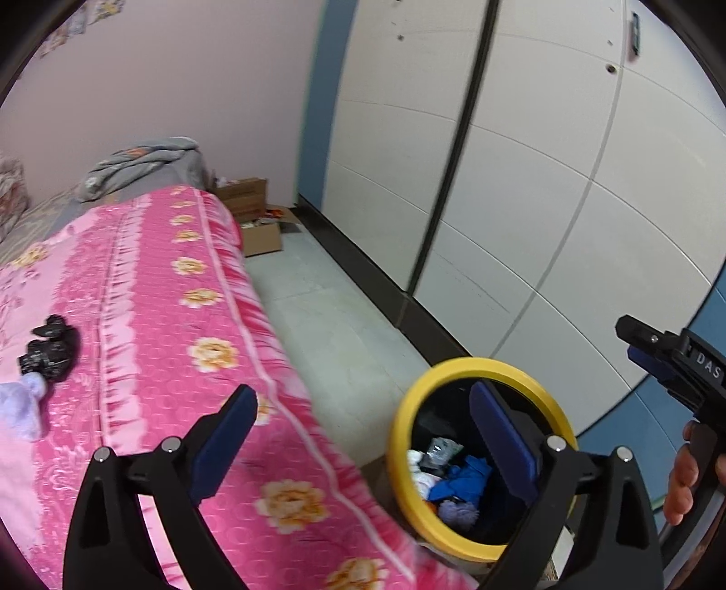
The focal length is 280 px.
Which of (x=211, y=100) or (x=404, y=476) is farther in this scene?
(x=211, y=100)

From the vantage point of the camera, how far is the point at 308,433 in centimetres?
22.9

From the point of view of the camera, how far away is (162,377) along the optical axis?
0.697 ft

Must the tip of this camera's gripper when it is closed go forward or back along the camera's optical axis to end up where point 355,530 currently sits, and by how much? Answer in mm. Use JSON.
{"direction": "forward", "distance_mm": 33}

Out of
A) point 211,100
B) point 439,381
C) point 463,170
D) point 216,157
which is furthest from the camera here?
point 216,157

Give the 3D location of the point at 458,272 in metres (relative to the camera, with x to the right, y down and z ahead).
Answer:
(0.293, -0.110, 0.809)

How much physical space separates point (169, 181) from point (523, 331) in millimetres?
1211

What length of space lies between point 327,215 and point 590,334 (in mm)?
1289

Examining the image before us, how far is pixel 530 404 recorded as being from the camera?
1.131 feet

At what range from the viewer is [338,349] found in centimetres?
103.9

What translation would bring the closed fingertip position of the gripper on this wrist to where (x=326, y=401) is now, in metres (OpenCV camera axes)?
(-0.116, 0.265, 0.737)

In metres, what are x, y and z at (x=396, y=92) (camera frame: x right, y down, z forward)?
(0.119, -0.765, 0.764)

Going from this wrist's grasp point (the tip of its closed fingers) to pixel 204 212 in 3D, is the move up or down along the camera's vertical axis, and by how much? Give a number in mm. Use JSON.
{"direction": "up", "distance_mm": 237}

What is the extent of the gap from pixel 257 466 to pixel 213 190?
54.29 inches

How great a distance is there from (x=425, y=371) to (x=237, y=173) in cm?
147.2

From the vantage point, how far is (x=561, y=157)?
1.439 feet

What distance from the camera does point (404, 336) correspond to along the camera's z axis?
3.759 feet

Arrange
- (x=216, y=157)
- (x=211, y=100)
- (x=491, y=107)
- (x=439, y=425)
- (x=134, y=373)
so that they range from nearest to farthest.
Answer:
(x=134, y=373) < (x=439, y=425) < (x=491, y=107) < (x=211, y=100) < (x=216, y=157)

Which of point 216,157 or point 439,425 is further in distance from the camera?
point 216,157

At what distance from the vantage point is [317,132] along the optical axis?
127.1 cm

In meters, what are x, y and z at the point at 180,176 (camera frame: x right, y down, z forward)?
(-0.640, -0.464, 0.744)

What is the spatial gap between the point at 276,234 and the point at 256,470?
139.6cm

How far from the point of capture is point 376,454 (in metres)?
0.757

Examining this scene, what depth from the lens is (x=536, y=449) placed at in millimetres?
64

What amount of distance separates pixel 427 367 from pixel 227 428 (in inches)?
40.24

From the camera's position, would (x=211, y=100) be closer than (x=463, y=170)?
No

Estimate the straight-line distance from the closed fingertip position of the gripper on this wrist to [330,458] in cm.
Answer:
13.4
